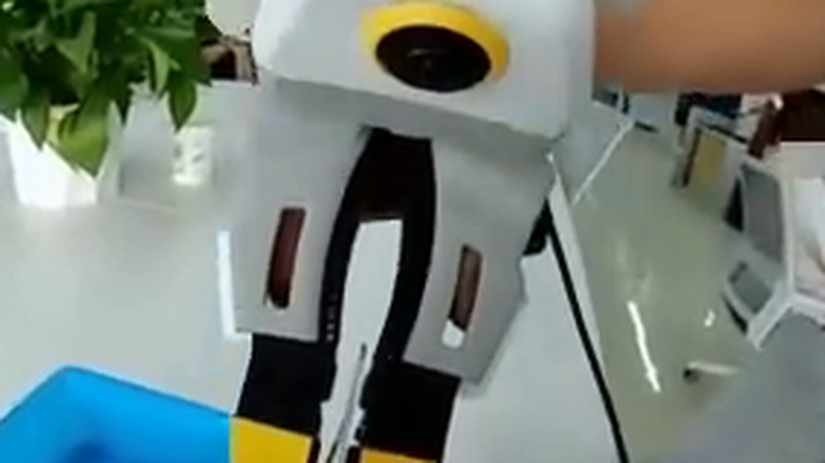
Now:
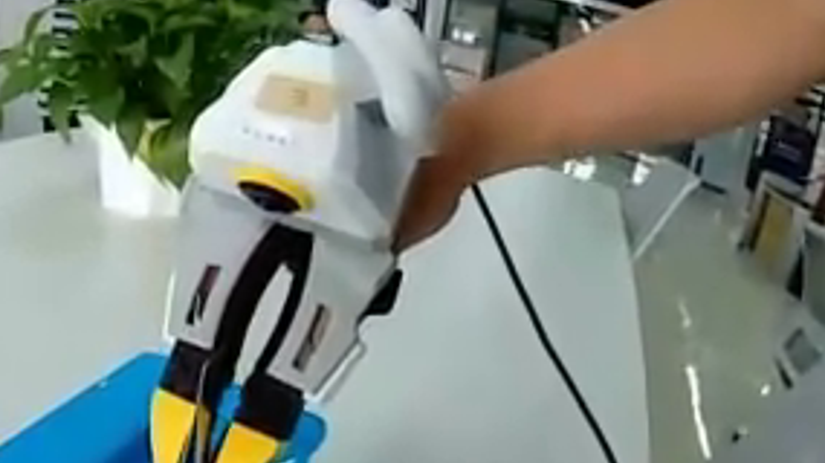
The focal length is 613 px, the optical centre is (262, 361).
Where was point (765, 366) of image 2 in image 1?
[710, 300]
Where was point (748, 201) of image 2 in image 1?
[679, 136]
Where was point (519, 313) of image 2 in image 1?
hidden
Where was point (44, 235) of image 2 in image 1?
out of view
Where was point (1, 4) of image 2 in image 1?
out of view
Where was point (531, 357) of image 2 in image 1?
hidden
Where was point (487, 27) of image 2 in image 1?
out of view
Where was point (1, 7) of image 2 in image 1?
out of view
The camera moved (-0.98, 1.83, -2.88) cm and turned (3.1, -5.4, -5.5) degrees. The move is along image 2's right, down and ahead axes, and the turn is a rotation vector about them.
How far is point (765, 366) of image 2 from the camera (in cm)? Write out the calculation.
Match in image 1: (710, 300)
Lens distortion: too large to triangulate
Estimated depth ~ 237.1 cm
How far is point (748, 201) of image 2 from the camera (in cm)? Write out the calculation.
Match in image 1: (679, 136)
Lens distortion: too large to triangulate
Estimated depth ~ 396.9 cm
